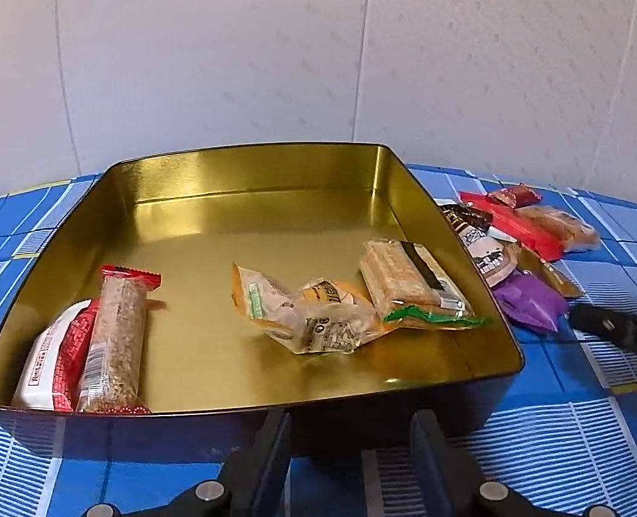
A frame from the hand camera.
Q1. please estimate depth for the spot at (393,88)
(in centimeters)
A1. 43.6 cm.

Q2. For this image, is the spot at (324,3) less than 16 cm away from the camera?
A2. Nope.

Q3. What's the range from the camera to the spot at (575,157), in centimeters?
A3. 48.2 cm.

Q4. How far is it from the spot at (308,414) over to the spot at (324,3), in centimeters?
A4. 43.2 cm.

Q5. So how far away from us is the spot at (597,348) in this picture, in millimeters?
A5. 220 mm.

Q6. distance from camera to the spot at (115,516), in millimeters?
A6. 60 mm.

